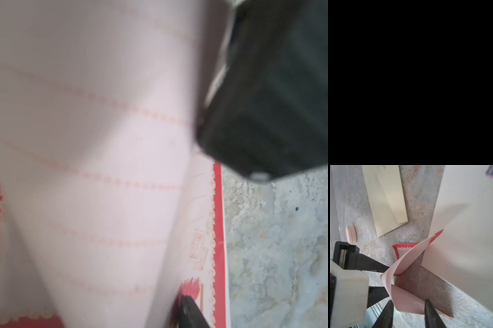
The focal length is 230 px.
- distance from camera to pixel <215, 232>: 113 mm
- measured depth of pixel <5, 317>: 78 mm
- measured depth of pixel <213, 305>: 111 mm
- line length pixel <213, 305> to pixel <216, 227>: 34 mm
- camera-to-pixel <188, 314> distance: 80 mm
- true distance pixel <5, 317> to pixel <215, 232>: 91 mm
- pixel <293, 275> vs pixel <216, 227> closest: Pixel <216, 227>
